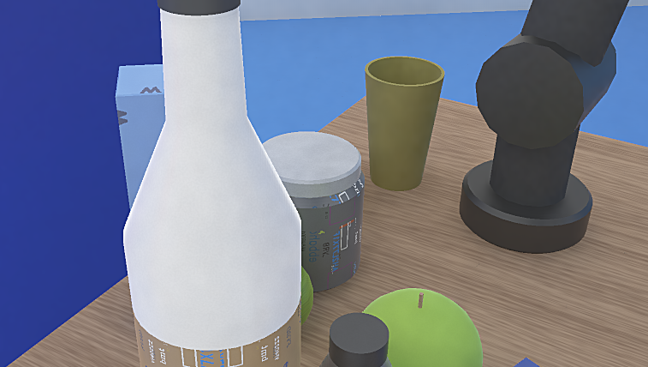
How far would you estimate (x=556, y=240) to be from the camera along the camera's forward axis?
2.010 feet

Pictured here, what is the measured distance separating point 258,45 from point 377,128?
2.21 m

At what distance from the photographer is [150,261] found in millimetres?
290

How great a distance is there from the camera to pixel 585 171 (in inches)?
29.46

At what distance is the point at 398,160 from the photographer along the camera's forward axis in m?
0.69

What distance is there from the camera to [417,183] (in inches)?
27.99

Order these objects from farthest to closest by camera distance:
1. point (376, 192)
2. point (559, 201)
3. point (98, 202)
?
point (98, 202) → point (376, 192) → point (559, 201)

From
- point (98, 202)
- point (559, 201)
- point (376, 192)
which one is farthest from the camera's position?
point (98, 202)

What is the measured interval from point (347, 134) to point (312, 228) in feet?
0.95

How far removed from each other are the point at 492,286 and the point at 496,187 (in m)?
0.10

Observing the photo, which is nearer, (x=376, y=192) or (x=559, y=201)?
(x=559, y=201)

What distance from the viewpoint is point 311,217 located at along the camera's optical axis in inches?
20.79

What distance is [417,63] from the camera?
69.7 centimetres

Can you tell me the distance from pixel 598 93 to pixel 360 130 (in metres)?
0.30

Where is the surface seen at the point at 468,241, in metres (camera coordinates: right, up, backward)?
(0.126, -0.050, -0.636)

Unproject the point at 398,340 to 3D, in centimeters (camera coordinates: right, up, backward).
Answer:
(4.3, -9.1, -42.5)

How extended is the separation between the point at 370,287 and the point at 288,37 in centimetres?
242.5

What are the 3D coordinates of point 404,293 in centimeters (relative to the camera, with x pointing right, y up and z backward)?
(5.0, -6.8, -45.4)

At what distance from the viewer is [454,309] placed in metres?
0.45

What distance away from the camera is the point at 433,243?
2.075 ft

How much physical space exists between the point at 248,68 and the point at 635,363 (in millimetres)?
2225
